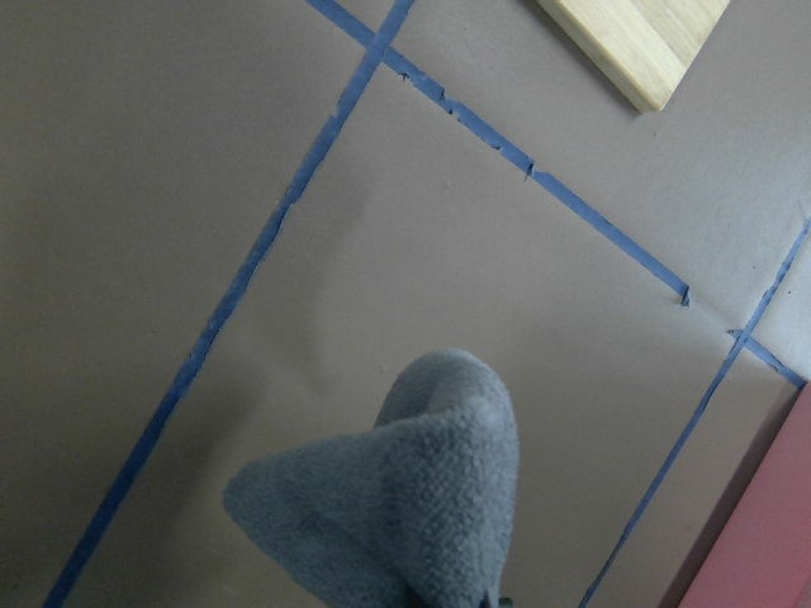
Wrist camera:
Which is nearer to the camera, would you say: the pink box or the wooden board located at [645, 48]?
The wooden board.
